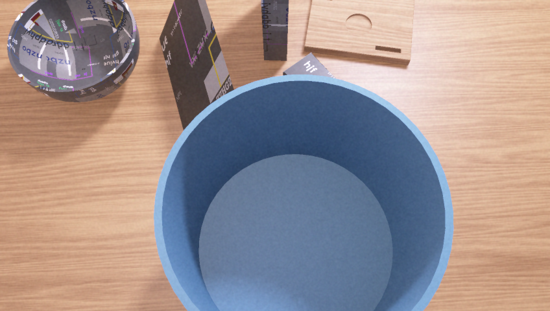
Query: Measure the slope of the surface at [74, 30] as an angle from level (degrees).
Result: 47
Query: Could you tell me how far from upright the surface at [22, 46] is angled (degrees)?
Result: 11
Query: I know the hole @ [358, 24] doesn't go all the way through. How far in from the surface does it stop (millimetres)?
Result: 3
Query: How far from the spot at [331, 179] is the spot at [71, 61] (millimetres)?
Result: 287
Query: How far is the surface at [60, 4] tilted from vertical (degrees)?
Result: 9
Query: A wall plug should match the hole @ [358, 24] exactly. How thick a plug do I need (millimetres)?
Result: 27
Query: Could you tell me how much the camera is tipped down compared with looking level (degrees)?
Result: 69
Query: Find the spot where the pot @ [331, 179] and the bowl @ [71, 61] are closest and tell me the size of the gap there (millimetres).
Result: 121
